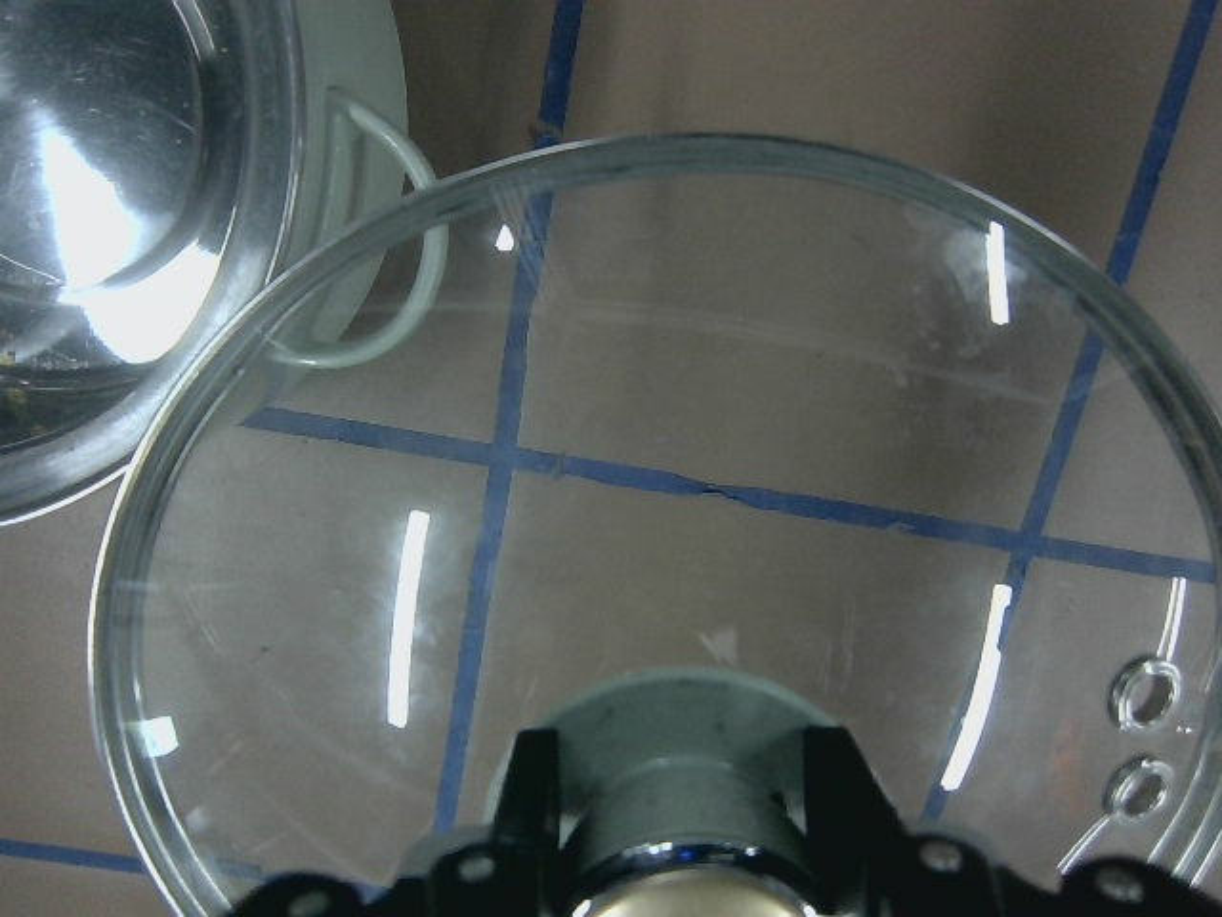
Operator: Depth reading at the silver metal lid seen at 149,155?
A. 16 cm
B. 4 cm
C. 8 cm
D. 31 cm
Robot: D.
